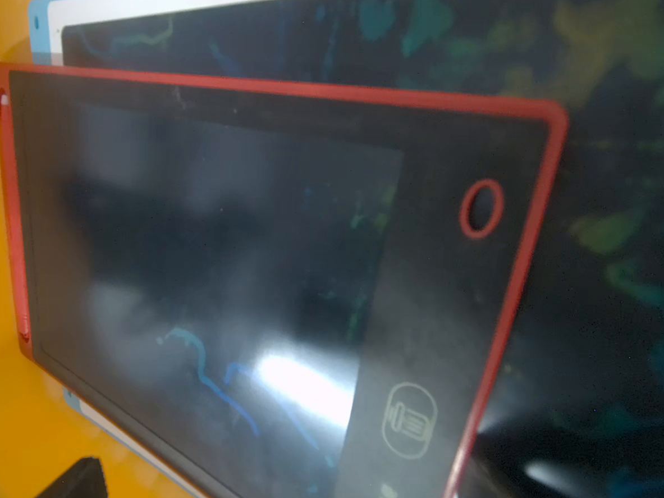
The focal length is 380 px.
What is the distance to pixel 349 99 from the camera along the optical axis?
0.310 ft

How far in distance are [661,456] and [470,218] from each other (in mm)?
55

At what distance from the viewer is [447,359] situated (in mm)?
94

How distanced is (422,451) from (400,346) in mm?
26

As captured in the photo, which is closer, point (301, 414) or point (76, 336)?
point (301, 414)

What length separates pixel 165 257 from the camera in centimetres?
12.7

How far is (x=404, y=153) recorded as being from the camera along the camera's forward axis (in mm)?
91

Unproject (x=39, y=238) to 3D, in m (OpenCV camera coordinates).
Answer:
(-0.132, -0.005, 0.156)

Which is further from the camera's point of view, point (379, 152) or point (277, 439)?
point (277, 439)

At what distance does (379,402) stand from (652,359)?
0.056 m

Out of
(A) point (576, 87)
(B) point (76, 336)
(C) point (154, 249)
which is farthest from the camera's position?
(B) point (76, 336)

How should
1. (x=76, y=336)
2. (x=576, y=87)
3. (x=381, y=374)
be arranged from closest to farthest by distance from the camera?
(x=576, y=87) → (x=381, y=374) → (x=76, y=336)

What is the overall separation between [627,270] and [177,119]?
0.389 feet

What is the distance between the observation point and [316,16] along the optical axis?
9.6 cm

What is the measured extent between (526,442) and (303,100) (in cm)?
9.2

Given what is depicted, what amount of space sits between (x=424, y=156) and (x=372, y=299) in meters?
0.035

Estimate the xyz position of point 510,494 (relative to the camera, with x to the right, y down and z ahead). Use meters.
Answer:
(0.038, 0.050, 0.085)

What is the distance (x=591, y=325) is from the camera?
0.267 feet

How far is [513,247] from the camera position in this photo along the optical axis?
8.5 cm

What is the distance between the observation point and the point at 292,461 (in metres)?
0.117

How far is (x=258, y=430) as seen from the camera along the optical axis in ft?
0.396

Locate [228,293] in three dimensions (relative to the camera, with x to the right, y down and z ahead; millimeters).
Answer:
(-34, 13, 118)

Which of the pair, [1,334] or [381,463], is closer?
[381,463]
